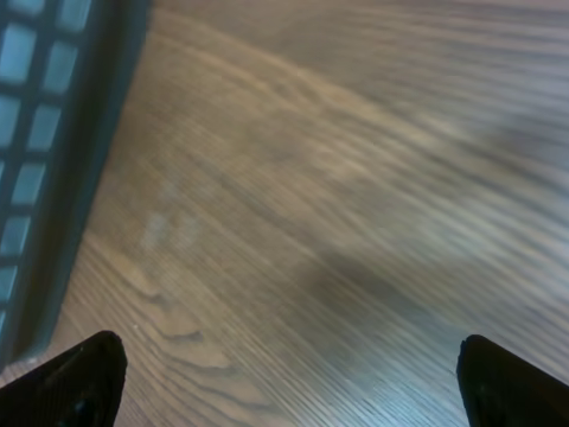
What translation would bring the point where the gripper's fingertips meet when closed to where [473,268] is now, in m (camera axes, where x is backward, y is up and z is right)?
(-0.058, 0.012, 0.074)

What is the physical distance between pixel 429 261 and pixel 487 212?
30 mm

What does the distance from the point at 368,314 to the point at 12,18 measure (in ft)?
0.73

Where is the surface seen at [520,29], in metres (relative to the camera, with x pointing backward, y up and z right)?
(-0.144, 0.071, 0.091)

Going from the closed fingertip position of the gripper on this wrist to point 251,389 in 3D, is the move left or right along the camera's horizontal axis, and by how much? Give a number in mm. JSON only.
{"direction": "left", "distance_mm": 20}

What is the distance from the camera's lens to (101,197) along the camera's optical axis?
28.6 cm

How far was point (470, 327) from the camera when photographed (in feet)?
0.50

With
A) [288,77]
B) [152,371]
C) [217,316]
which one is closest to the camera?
[288,77]

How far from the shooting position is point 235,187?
21.9 cm

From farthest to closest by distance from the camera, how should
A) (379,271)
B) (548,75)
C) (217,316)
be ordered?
(217,316) → (379,271) → (548,75)

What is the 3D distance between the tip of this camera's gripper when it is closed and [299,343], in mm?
106

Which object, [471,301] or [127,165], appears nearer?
[471,301]

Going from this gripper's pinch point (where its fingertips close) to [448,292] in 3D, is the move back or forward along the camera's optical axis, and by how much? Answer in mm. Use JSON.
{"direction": "forward", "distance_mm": 63}

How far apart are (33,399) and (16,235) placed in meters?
0.22

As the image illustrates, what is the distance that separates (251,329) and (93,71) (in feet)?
0.59

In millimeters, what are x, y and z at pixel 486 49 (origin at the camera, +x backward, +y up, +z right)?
(-151, 66, 81)

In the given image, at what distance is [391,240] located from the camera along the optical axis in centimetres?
17.1

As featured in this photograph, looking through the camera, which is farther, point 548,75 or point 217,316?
point 217,316

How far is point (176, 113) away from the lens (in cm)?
24.5

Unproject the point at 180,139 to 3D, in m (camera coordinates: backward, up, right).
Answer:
(-0.242, 0.046, -0.065)

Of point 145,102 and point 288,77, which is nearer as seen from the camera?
point 288,77

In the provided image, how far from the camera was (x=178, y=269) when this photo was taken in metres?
0.24

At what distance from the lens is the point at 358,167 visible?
0.589ft

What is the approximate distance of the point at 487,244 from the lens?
15.0 centimetres

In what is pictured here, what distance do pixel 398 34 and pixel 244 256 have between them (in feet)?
0.44

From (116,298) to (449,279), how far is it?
22.5 centimetres

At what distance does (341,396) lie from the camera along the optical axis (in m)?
0.18
